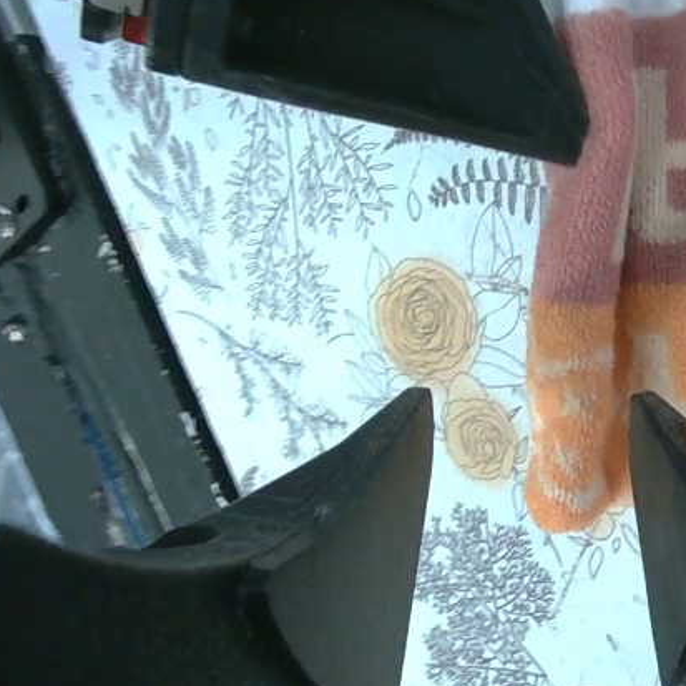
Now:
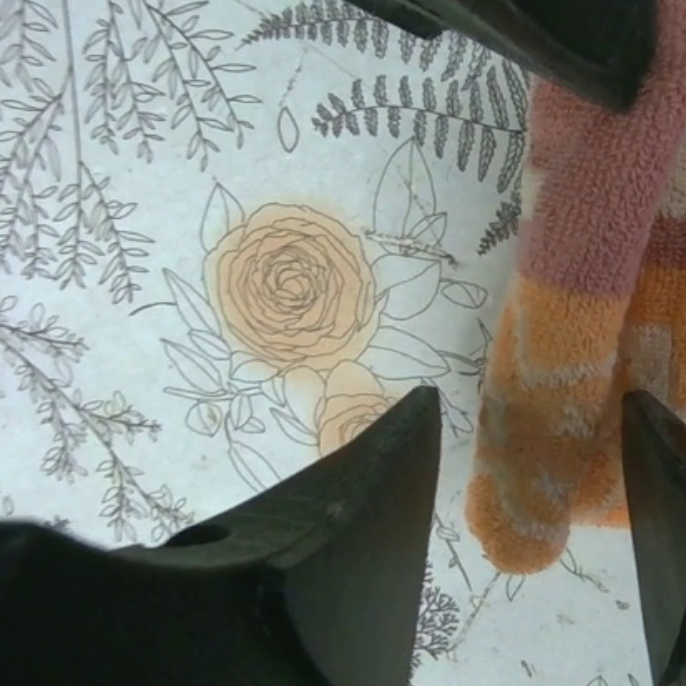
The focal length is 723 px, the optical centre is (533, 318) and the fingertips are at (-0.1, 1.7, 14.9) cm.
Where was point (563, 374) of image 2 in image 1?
[557, 367]
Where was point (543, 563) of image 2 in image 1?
[571, 525]
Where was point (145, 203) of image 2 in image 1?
[333, 264]
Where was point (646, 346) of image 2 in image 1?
[650, 350]
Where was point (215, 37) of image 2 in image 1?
[369, 147]
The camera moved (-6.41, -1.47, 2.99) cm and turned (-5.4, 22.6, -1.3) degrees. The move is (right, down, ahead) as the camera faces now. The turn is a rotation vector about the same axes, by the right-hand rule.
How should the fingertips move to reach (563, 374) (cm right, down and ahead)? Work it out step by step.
In image 1: (557, 367)
Lens distortion: small
Without the rotation = (557, 367) rotated by (5.4, -22.6, 1.3) degrees = (259, 296)
Parallax in x = 259 - 563 = -304 px
Pixels from centre = 259 - 533 = -274 px
Depth = (focal length · move right - pixels from centre · move ahead) / parallax = (723 · (-6.41) - (-274) · 2.99) / (-304) = (-4634.43 - (-819.26)) / (-304) = -3815.17 / (-304) = 12.5 cm
Right of the camera = (x - centre x) · depth / focal length = (563 - 533) · 12.5 / 723 = 0.5 cm
Down from the camera = (y - centre y) · depth / focal length = (374 - 318) · 12.5 / 723 = 1.0 cm
From the fingertips = (right, down, depth) - fingertips = (0.5, 1.0, 12.5) - (-0.1, 1.7, 14.9) = (0.6, -0.7, -2.4) cm
Between the fingers? no
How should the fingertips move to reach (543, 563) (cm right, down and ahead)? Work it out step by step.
In image 1: (571, 525)
Lens distortion: small
Without the rotation = (571, 525) rotated by (5.4, -22.6, 1.3) degrees = (274, 460)
Parallax in x = 274 - 543 = -269 px
Pixels from centre = 274 - 533 = -259 px
Depth = (focal length · move right - pixels from centre · move ahead) / parallax = (723 · (-6.41) - (-259) · 2.99) / (-269) = (-4634.43 - (-774.41)) / (-269) = -3860.02 / (-269) = 14.3 cm
Right of the camera = (x - centre x) · depth / focal length = (543 - 533) · 14.3 / 723 = 0.2 cm
Down from the camera = (y - centre y) · depth / focal length = (563 - 318) · 14.3 / 723 = 4.8 cm
From the fingertips = (right, down, depth) - fingertips = (0.2, 4.8, 14.3) - (-0.1, 1.7, 14.9) = (0.3, 3.1, -0.6) cm
Between the fingers? maybe
